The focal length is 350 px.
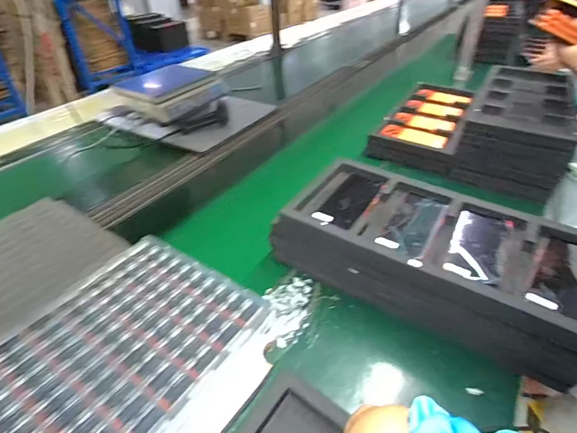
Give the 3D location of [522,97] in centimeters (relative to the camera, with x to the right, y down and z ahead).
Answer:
(60.8, -30.9, 92.2)

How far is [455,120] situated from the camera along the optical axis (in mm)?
1048

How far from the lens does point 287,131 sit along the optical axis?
2021 mm

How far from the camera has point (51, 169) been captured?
4.256 ft

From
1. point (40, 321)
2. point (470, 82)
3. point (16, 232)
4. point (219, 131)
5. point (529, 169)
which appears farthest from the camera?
point (470, 82)

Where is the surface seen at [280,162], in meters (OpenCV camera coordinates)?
(-0.023, -0.160, 1.057)

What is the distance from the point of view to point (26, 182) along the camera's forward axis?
1245mm

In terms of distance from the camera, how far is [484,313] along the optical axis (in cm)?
47.4

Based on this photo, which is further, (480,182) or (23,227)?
(480,182)

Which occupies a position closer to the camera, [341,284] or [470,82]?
[341,284]

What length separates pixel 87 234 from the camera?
2.272 feet

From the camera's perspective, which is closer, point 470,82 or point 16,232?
point 16,232

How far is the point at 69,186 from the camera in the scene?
1.358 m

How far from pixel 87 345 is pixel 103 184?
108.6 centimetres

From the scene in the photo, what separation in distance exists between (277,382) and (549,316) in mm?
355

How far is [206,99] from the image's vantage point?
1315 millimetres

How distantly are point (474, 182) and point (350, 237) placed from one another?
0.534m

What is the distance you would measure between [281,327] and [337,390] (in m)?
0.127

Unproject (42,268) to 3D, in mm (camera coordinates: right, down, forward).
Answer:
(-451, 95, 651)

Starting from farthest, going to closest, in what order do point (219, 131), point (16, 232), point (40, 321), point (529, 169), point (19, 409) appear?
point (219, 131), point (529, 169), point (16, 232), point (40, 321), point (19, 409)

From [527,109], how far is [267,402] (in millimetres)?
930

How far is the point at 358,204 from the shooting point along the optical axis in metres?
0.625

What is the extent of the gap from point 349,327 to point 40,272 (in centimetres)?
55.9
